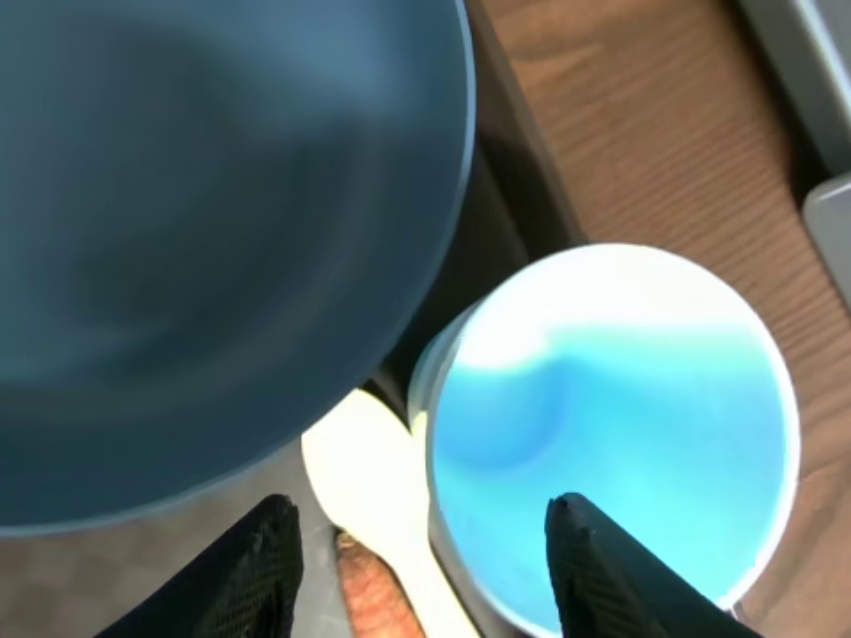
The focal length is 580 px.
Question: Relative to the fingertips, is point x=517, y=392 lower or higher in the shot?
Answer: Higher.

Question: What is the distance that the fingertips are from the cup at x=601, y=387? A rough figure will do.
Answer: About 4 in.

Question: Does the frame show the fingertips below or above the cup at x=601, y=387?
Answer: Below.

